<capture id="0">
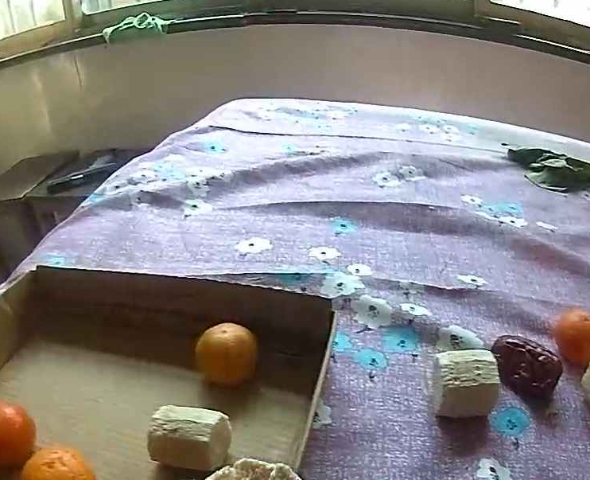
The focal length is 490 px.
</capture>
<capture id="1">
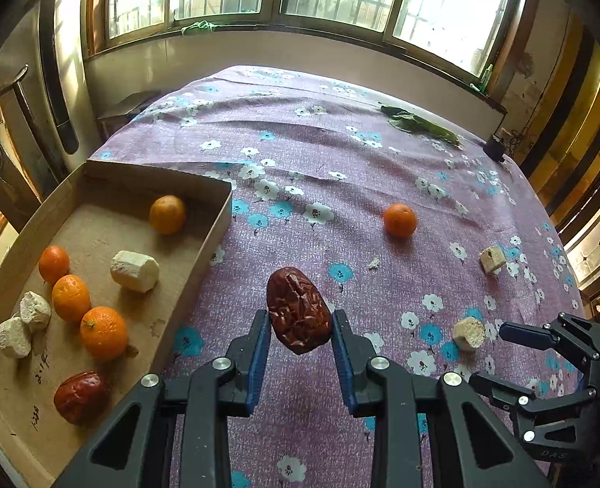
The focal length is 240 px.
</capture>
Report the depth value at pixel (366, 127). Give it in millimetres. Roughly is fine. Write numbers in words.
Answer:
Three hundred seventy-nine millimetres
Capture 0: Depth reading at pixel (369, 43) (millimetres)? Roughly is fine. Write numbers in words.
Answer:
One thousand two hundred forty-eight millimetres
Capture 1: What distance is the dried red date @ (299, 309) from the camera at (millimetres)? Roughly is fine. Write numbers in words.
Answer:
One hundred eight millimetres
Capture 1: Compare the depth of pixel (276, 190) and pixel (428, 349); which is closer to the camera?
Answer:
Pixel (428, 349)
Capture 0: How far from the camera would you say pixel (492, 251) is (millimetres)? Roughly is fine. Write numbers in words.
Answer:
Three hundred seventy-three millimetres
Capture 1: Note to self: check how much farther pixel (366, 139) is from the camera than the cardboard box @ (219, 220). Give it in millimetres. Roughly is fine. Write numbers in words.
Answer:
One hundred eighty-one millimetres
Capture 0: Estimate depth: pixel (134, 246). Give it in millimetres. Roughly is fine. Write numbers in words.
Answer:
Three hundred eighty-one millimetres
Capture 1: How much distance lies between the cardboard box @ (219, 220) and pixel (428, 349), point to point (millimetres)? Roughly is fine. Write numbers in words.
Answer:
One hundred ninety-one millimetres
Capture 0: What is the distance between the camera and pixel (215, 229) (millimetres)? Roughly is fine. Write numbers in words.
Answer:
Four hundred eight millimetres
